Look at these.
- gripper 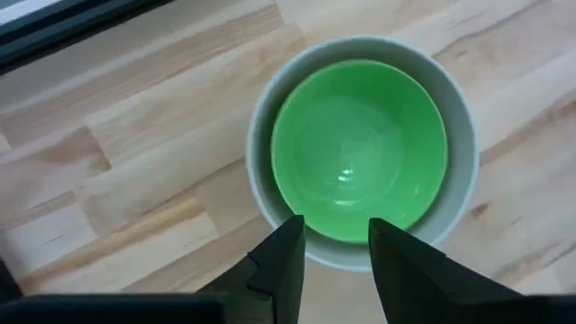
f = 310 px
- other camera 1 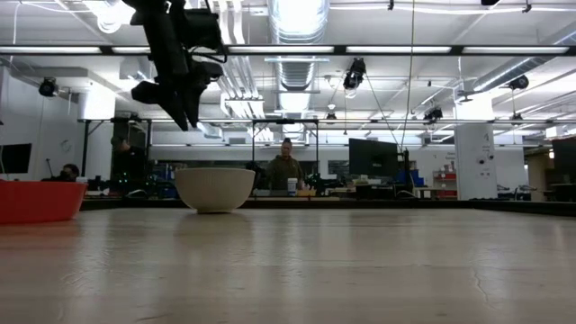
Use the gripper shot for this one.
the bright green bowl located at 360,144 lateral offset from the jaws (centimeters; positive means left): -3.0
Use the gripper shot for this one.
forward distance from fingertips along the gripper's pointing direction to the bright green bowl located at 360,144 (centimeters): 15.1
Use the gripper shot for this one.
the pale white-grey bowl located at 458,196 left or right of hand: right
